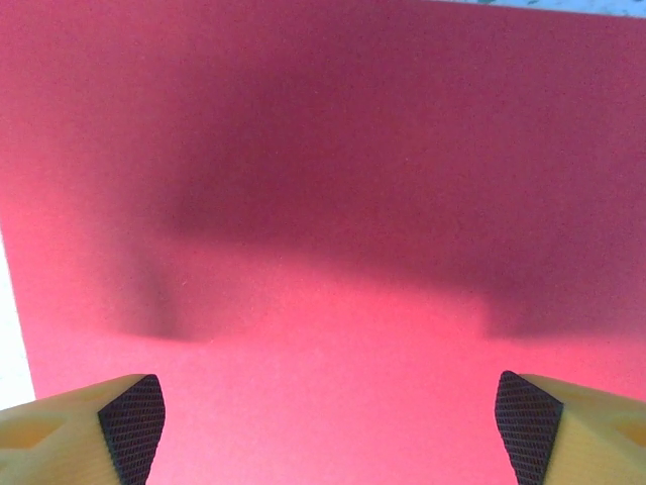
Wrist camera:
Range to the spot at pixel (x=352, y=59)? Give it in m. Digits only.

0.084

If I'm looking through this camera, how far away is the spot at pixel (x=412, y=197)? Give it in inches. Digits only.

3.7

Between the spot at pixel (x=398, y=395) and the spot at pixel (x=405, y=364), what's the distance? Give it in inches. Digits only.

0.4

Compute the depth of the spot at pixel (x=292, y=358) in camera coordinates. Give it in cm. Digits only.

11.0

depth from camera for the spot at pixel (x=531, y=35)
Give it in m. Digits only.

0.083

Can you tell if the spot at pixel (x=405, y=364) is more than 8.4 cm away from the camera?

Yes.

